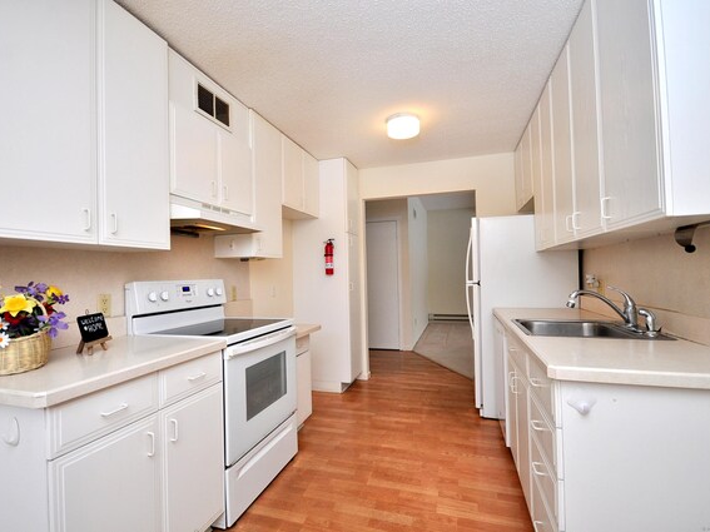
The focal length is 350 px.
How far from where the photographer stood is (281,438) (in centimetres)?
206

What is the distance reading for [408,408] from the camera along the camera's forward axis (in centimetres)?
301

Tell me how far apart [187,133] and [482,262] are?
2.26 m

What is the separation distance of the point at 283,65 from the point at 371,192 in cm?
203

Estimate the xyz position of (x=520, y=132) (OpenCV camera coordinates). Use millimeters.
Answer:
(1386, -1125, 2932)

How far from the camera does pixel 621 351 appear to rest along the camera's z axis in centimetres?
128

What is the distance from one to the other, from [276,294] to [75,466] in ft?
7.66

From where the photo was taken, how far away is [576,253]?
2.72 meters

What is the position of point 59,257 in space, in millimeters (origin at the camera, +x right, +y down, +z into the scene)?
(-1323, -39, 1519)

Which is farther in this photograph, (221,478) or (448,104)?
(448,104)

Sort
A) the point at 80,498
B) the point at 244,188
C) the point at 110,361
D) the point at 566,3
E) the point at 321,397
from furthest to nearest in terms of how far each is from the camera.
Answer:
the point at 321,397, the point at 244,188, the point at 566,3, the point at 110,361, the point at 80,498

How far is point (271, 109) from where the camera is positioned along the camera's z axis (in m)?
2.48

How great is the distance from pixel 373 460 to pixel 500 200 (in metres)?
2.63

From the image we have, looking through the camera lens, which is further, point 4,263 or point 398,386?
point 398,386

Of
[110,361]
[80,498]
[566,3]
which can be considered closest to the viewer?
[80,498]

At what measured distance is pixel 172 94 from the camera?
177cm

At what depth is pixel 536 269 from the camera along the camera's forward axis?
8.92ft

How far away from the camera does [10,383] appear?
0.99 m

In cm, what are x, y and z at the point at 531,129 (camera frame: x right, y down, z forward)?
(132, -102, 262)

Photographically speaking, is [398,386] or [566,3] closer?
[566,3]

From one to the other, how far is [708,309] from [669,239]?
0.38 metres

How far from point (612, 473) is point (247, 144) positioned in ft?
8.28

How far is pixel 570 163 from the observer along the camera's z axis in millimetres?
1770
